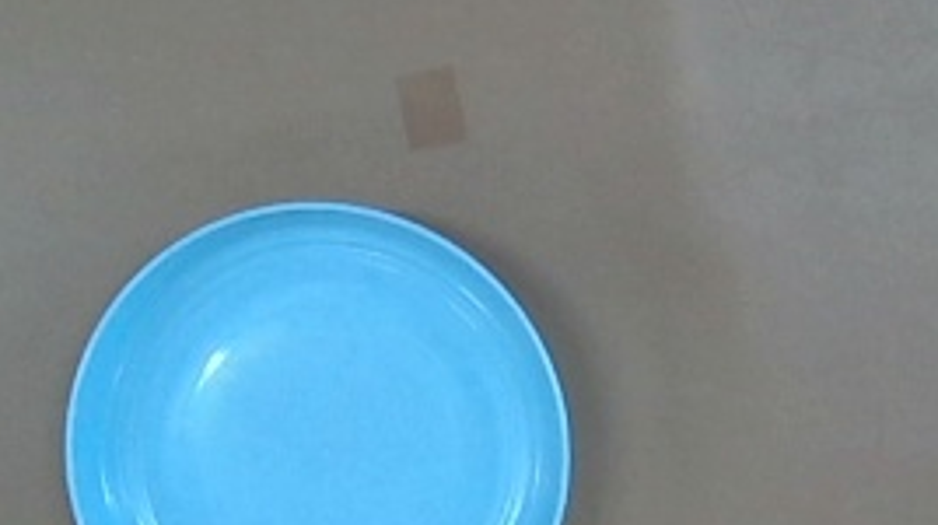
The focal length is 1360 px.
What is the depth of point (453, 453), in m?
0.551
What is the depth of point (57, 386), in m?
0.553
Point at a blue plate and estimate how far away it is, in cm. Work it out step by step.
Position in the image: (316, 446)
Edge pixels: (68, 453), (568, 453)
Size in pixels = 568 - 68 = 500 px
True size ≈ 19.6 cm
Depth = focal length × true size / size in pixels = 1360 × 19.6 / 500 = 53.3 cm
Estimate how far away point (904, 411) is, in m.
0.555
